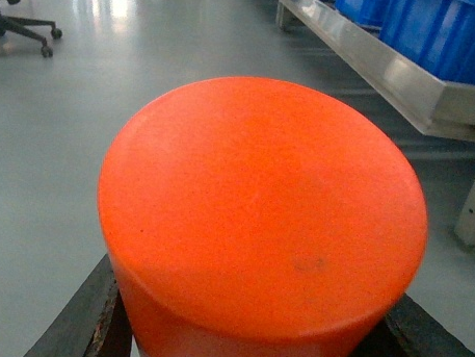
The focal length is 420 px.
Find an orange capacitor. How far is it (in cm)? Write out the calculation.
Position in the image: (261, 236)
Opposite edges: (105, 240), (426, 240)
Apparent size = 426 - 105 = 321 px
Actual size ~ 4.8 cm
Depth = focal length * actual size / apparent size = 420 * 4.8 / 321 = 6.3 cm
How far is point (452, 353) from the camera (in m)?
0.07
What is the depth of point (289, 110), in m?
0.07
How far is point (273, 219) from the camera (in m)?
0.06
